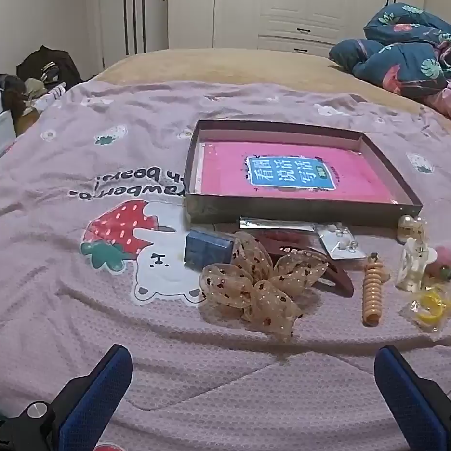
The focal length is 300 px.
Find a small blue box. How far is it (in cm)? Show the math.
Location: (204, 249)
Edge pixels: (185, 248), (232, 253)
Size in pixels = sqrt((232 - 185)**2 + (253 - 248)**2) = 47 px
Actual size ~ 4.5 cm
Depth = focal length * actual size / size in pixels = 300 * 4.5 / 47 = 28.7 cm
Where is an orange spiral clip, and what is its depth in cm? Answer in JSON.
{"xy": [376, 275], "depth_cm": 28.2}
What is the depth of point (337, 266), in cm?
29.0
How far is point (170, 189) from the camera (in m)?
0.367
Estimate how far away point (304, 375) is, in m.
0.223
